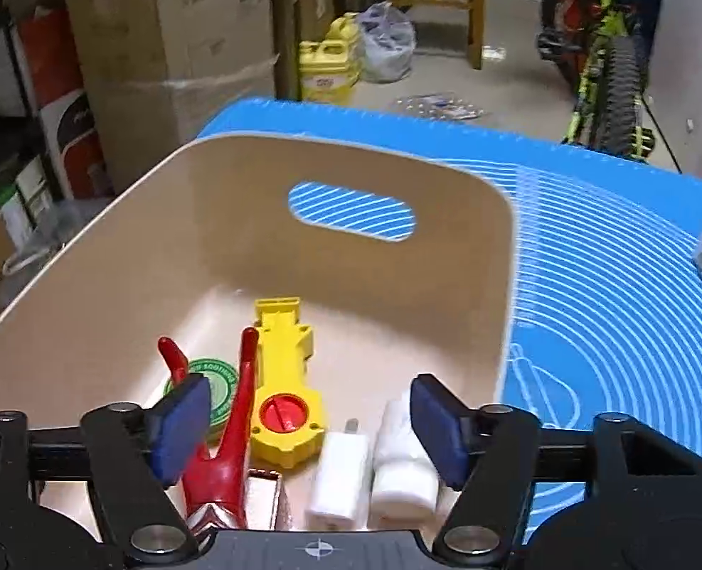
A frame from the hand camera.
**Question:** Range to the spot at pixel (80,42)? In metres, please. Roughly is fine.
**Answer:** 0.89 metres

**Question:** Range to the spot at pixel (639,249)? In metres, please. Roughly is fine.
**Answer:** 0.42 metres

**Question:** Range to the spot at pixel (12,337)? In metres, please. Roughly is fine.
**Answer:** 0.21 metres

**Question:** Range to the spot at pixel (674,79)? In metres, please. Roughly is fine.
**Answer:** 1.44 metres

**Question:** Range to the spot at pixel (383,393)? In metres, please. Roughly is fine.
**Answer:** 0.32 metres

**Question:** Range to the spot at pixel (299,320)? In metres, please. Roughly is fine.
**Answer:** 0.36 metres

